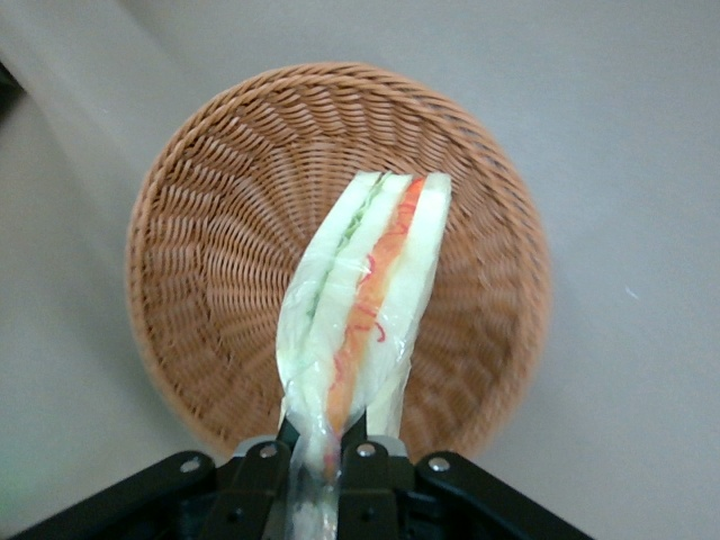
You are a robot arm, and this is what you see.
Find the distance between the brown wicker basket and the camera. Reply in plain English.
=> The brown wicker basket sits about 340mm away.
